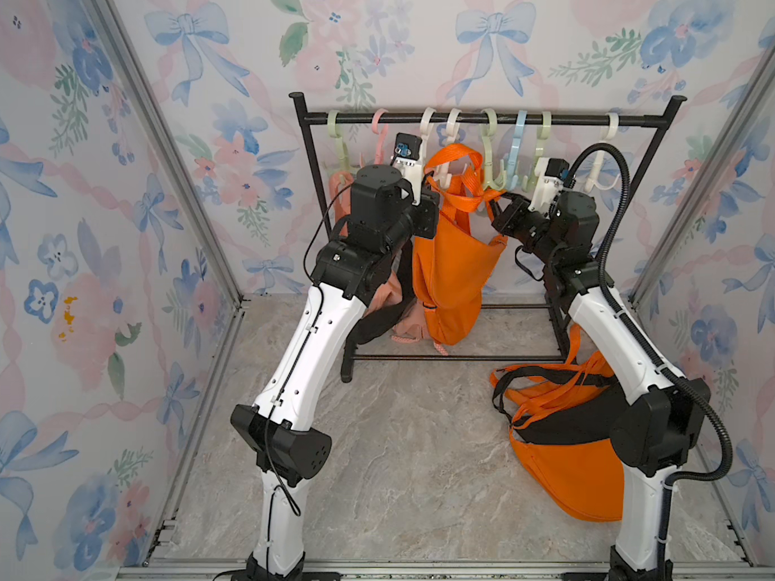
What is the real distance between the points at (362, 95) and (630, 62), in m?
0.526
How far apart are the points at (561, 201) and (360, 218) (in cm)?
31.4
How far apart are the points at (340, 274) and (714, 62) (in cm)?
85.1
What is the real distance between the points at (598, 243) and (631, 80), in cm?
31.7
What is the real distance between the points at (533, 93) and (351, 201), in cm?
57.5
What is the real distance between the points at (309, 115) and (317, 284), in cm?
35.8
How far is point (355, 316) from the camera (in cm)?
53.7
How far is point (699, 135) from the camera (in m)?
0.910
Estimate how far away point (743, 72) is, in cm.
81.5
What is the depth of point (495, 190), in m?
0.753
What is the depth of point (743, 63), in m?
0.806
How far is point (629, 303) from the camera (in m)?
1.253
